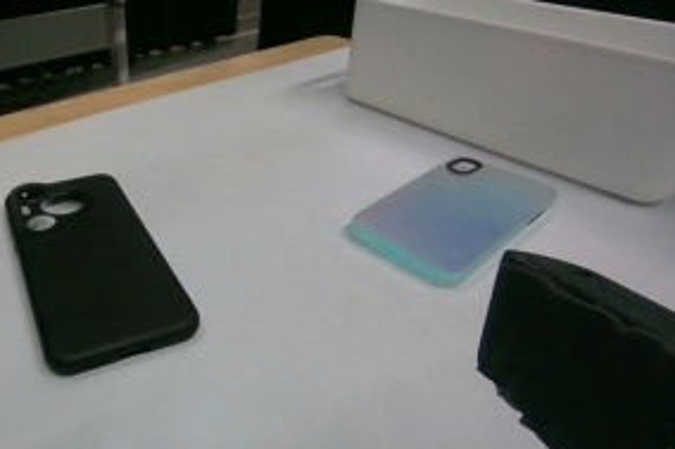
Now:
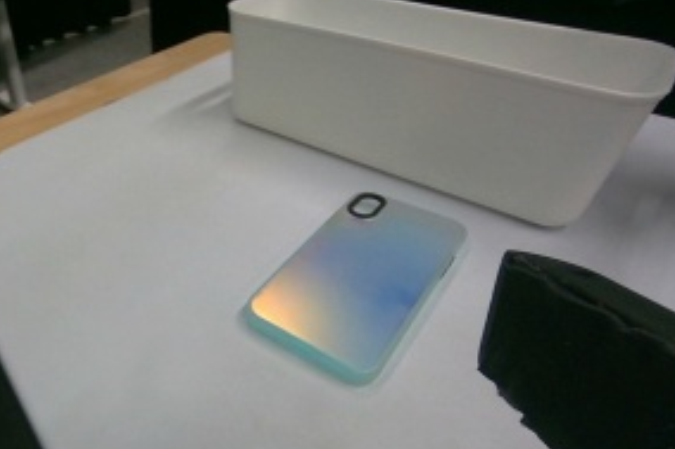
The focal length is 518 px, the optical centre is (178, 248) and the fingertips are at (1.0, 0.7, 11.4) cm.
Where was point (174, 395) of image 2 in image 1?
[284, 271]
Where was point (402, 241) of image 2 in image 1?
[495, 193]
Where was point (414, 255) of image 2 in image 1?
[505, 204]
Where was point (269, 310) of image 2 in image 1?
[369, 223]
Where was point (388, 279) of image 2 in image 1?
[479, 216]
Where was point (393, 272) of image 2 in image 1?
[484, 212]
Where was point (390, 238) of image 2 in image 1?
[485, 190]
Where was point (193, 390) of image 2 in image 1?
[300, 271]
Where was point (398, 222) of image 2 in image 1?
[492, 179]
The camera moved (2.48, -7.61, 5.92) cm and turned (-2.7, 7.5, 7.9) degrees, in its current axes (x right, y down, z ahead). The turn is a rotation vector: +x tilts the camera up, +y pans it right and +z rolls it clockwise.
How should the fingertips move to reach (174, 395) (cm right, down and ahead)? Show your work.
In image 1: (284, 271)
Lens distortion: small
Corrected for the turn = (284, 271) rotated by (2.7, -7.5, -7.9) degrees = (215, 237)
Parallax in y = 237 − 395 = -158 px
Pixels from centre = 237 − 248 = -11 px
Depth = (focal length × move down − pixels from centre × move ahead) / parallax = (518 × (-7.61) − (-11) × 5.92) / (-158) = (-3941.98 − (-65.12)) / (-158) = -3876.86 / (-158) = 24.5 cm
Right of the camera = (x − centre x) × depth / focal length = (174 − 178) × 24.5 / 518 = -0.2 cm
Down from the camera = (y − centre y) × depth / focal length = (395 − 248) × 24.5 / 518 = 7.0 cm
Offset = (right, down, depth) − fingertips = (-0.2, 7.0, 24.5) − (1.0, 0.7, 11.4) = (-1.2, 6.3, 13.1) cm
Between the fingers? no
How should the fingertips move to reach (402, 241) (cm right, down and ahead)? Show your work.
In image 1: (495, 193)
Lens distortion: small
Corrected for the turn = (495, 193) rotated by (2.7, -7.5, -7.9) degrees = (399, 137)
Parallax in y = 137 − 241 = -104 px
Pixels from centre = 137 − 248 = -111 px
Depth = (focal length × move down − pixels from centre × move ahead) / parallax = (518 × (-7.61) − (-111) × 5.92) / (-104) = (-3941.98 − (-657.12)) / (-104) = -3284.86 / (-104) = 31.6 cm
Right of the camera = (x − centre x) × depth / focal length = (402 − 178) × 31.6 / 518 = 13.7 cm
Down from the camera = (y − centre y) × depth / focal length = (241 − 248) × 31.6 / 518 = -0.4 cm
Offset = (right, down, depth) − fingertips = (13.7, -0.4, 31.6) − (1.0, 0.7, 11.4) = (12.7, -1.1, 20.2) cm
Between the fingers? no
